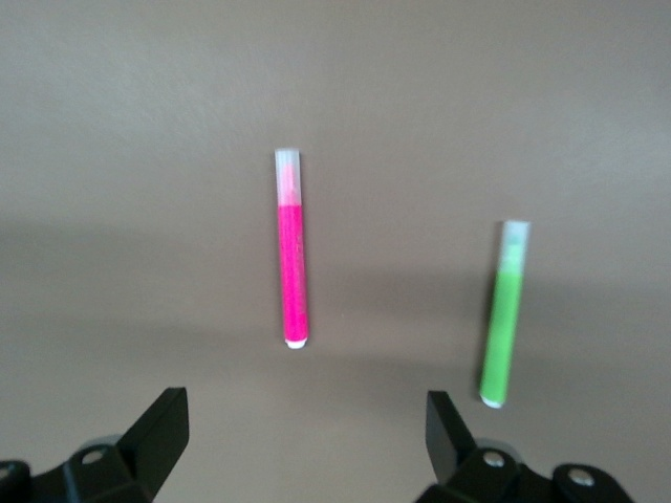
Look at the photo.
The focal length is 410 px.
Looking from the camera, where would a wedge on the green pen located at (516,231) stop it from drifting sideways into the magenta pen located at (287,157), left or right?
left

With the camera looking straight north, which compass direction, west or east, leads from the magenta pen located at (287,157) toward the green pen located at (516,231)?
east

